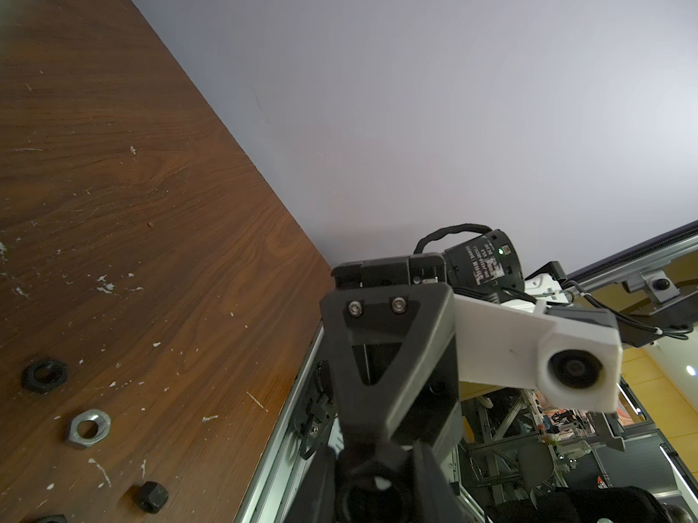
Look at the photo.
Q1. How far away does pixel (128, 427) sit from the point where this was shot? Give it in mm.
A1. 256 millimeters

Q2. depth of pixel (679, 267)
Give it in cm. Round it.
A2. 51 centimeters

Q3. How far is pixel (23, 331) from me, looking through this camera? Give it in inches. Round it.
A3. 9 inches

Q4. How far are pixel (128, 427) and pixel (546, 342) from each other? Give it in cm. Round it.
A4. 32 centimeters

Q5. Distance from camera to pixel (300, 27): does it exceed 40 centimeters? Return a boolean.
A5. true

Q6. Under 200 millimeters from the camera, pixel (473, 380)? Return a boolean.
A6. true

